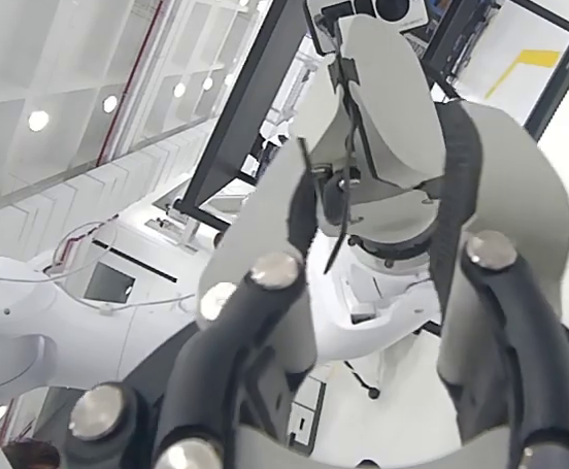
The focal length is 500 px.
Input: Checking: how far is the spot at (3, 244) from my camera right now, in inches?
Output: It's about 168.9 inches away.
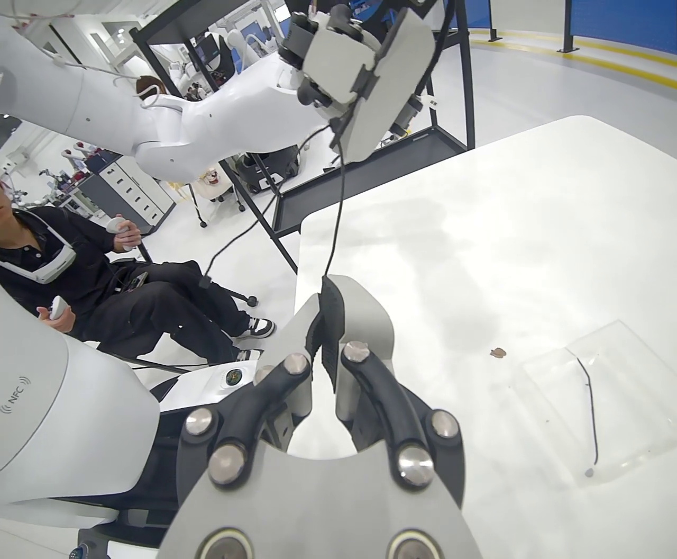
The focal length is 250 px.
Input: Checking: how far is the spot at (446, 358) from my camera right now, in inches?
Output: It's about 10.7 inches away.
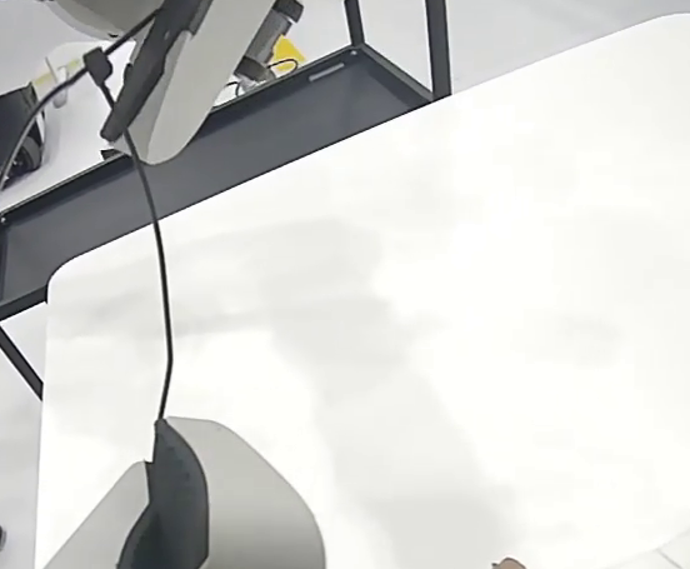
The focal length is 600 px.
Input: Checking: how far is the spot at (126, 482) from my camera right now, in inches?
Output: It's about 4.0 inches away.
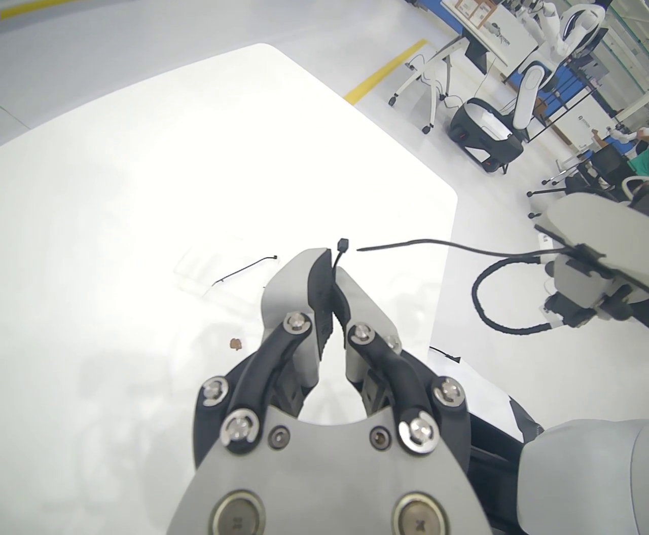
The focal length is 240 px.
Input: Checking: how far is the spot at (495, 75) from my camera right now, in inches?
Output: It's about 154.9 inches away.
